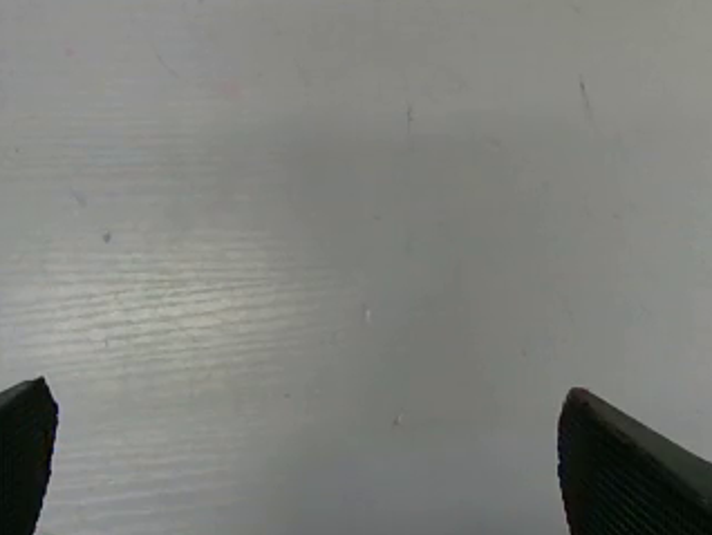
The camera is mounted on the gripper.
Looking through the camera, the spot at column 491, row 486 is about 294 mm away.
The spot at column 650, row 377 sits 304 mm from the camera.
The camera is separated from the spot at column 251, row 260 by 297 mm.
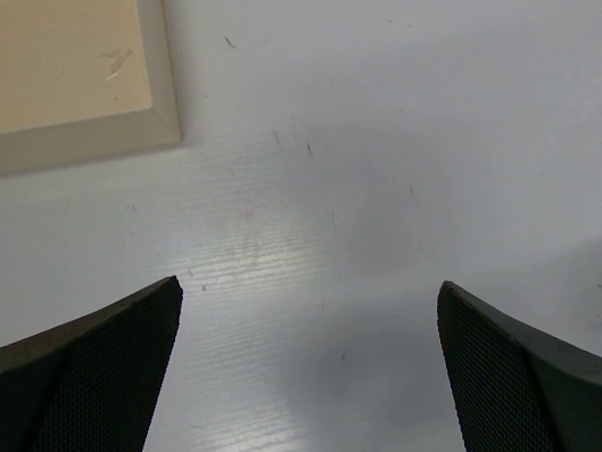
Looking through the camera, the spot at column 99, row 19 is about 365 mm away.
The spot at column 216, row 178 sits 348 mm from the camera.
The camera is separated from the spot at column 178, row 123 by 350 mm.
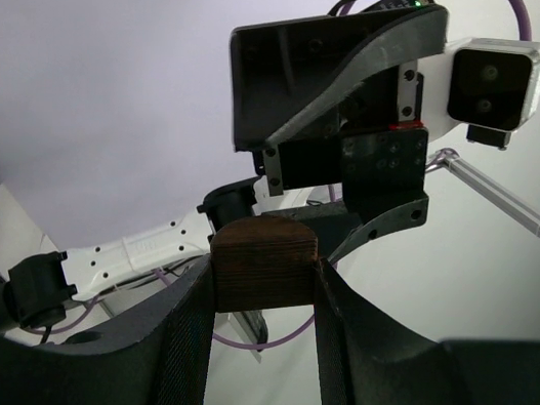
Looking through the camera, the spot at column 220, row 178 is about 858 mm away.
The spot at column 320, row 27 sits 184 mm from the camera.
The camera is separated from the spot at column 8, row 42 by 613 mm.
